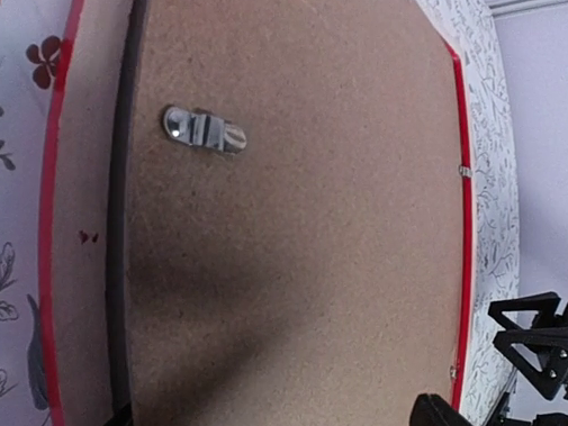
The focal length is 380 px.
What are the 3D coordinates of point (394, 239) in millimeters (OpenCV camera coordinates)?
(66, 16, 224)

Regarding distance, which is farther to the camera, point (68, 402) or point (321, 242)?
point (321, 242)

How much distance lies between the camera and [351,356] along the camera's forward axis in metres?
0.18

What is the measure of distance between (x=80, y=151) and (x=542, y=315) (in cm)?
41.9

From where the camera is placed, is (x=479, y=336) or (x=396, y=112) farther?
(x=479, y=336)

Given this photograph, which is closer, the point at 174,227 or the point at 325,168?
the point at 174,227

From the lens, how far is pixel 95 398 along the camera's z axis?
103mm

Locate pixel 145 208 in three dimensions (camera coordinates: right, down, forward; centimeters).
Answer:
(-4.1, -0.1, 10.8)

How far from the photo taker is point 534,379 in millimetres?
264

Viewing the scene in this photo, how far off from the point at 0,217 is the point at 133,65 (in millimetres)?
63

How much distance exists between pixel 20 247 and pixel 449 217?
30.3 centimetres

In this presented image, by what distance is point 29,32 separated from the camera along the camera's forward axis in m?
0.09

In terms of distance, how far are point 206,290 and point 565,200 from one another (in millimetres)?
716

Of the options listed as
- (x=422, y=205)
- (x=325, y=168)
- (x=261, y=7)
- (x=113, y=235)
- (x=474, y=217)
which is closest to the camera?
(x=113, y=235)

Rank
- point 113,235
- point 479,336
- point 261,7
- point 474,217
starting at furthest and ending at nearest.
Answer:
point 479,336 > point 474,217 > point 261,7 > point 113,235

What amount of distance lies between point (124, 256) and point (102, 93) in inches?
2.08

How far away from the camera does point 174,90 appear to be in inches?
4.63

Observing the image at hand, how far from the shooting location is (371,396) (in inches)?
7.81

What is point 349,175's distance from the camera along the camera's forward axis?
0.622 feet

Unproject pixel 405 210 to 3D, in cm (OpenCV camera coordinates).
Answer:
(7.8, -0.2, 23.9)

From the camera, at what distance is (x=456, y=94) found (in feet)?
1.15

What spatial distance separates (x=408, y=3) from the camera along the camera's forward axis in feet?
0.93

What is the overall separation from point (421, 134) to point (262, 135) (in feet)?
0.55
